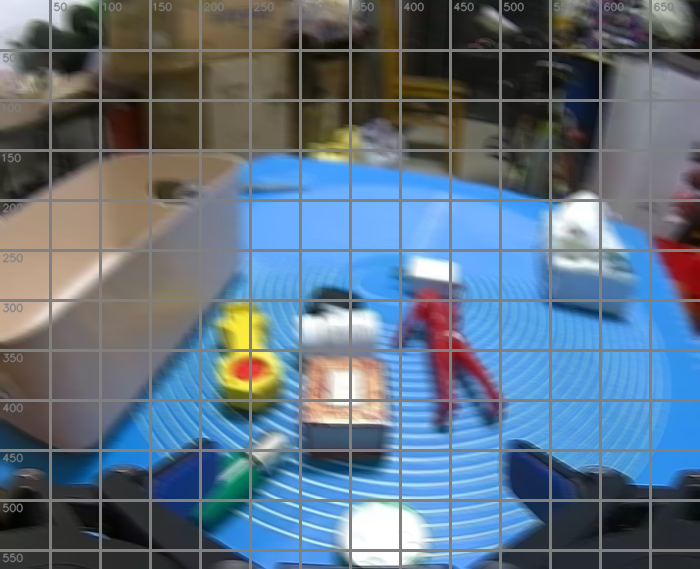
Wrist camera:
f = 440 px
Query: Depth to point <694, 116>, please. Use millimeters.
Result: 1079 millimetres.
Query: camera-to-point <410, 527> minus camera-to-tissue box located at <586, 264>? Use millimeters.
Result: -192 millimetres.
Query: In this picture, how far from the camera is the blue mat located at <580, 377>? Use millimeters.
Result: 341 millimetres.
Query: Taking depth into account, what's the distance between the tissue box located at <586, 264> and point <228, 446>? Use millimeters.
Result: 372 millimetres.
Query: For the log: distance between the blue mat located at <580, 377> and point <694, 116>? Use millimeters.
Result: 1372 millimetres.
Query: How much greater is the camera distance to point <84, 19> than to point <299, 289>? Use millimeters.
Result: 523 millimetres.
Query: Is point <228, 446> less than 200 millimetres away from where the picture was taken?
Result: No.
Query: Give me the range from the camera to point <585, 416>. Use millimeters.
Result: 304 millimetres.
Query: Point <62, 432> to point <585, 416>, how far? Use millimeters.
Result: 386 millimetres.
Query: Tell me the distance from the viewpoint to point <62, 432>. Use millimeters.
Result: 240 millimetres.
